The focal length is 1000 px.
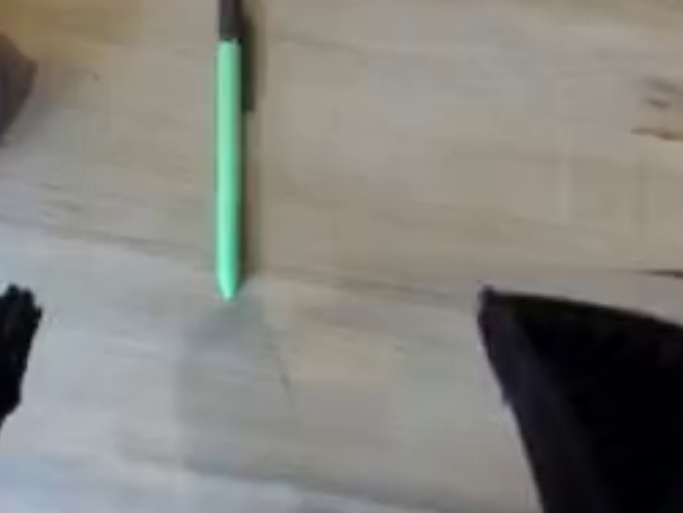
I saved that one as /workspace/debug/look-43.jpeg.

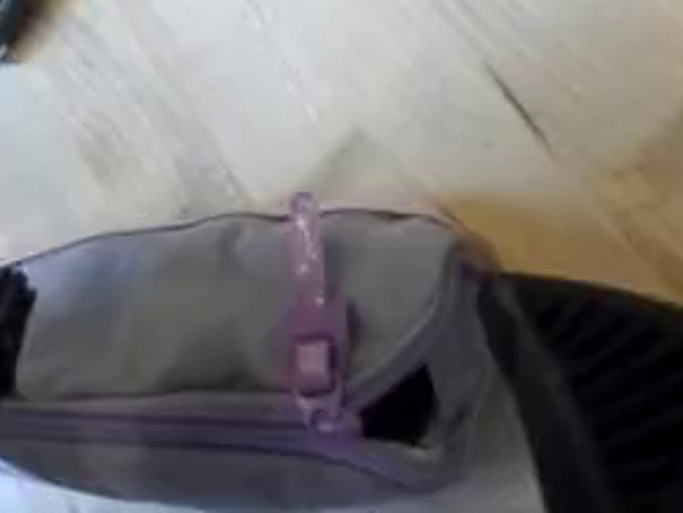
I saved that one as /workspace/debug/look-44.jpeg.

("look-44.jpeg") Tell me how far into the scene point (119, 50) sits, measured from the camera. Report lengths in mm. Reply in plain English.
Depth: 379 mm.

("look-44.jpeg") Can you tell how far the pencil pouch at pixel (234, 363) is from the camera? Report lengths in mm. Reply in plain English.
The camera is 257 mm from the pencil pouch at pixel (234, 363).

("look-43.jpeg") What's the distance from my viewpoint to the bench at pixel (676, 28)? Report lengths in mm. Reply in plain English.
Looks like 461 mm.

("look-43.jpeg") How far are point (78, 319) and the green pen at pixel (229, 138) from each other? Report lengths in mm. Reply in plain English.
My estimate is 105 mm.

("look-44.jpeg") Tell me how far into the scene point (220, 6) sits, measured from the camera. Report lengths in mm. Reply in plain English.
That's 367 mm.

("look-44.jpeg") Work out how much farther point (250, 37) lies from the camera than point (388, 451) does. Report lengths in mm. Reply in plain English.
Roughly 110 mm farther from the camera.

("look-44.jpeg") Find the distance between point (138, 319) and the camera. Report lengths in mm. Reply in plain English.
I'd say 277 mm.

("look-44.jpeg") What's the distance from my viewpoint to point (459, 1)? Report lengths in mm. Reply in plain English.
The camera is 339 mm from point (459, 1).

